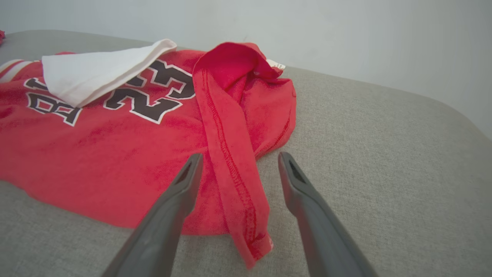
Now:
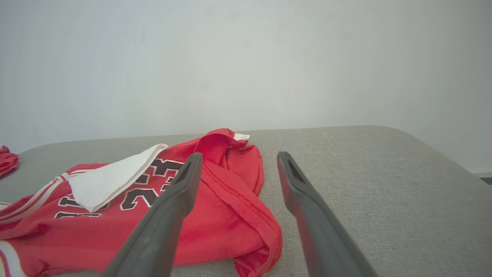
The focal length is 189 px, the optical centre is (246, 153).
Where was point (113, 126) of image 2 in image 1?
[120, 22]
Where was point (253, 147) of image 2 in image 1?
[287, 81]
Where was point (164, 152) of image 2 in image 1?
[170, 55]
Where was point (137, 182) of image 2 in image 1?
[128, 84]
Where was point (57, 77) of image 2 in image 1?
out of view
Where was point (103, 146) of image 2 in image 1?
[101, 38]
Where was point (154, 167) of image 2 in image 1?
[154, 72]
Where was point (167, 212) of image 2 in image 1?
on the gripper
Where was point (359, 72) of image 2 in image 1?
[440, 28]
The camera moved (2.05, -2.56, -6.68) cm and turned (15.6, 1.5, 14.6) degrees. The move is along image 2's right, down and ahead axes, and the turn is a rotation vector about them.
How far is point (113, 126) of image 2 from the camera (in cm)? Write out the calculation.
Match in image 1: (120, 22)
Lens distortion: too large to triangulate
Estimated depth ≈ 68.0 cm
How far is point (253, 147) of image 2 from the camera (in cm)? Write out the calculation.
Match in image 1: (287, 81)
Lens distortion: small
With the camera's turn undone = (287, 81) rotated by (-15.6, -1.5, -14.6) degrees = (268, 129)
Parallax in y = 129 − 147 = -18 px
Pixels from centre = 129 − 153 = -24 px
Depth = (focal length × move down − pixels from centre × move ahead) ÷ parallax = (189 × (-2.56) − (-24) × (-6.68)) ÷ (-18) = (-483.84 − 160.32) ÷ (-18) = -644.16 ÷ (-18) = 35.8 cm
